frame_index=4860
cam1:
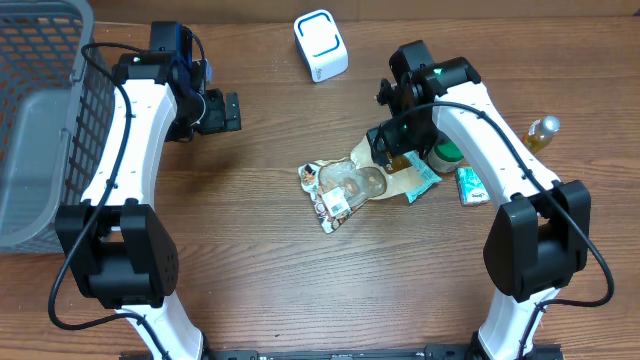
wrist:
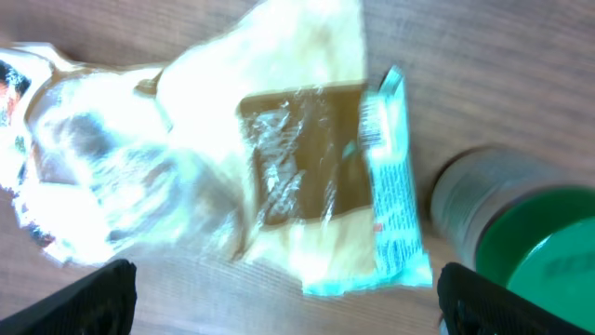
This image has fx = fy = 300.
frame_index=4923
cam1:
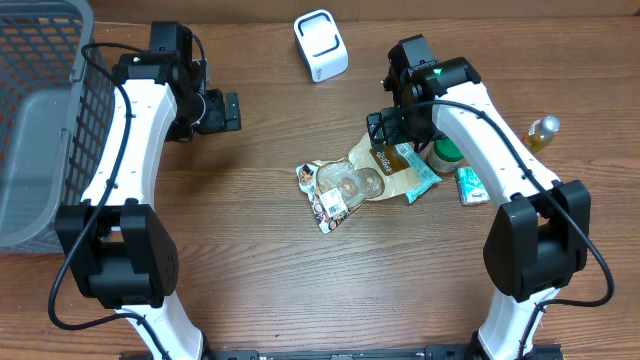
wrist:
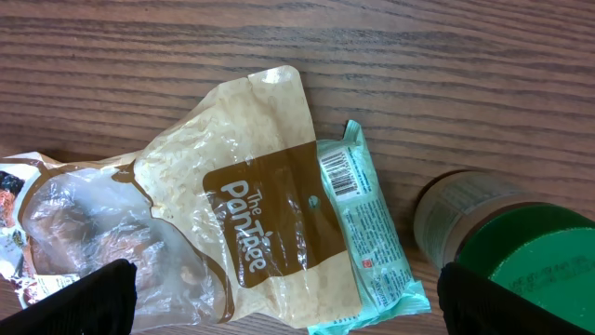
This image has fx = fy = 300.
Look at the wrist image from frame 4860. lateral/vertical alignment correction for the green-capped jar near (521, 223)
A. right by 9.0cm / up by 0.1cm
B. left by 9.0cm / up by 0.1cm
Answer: A. right by 9.0cm / up by 0.1cm
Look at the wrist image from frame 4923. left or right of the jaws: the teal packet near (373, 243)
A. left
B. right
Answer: B. right
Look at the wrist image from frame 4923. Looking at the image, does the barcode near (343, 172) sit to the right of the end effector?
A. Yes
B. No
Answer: A. Yes
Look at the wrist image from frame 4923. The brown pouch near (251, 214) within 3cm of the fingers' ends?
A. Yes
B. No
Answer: B. No
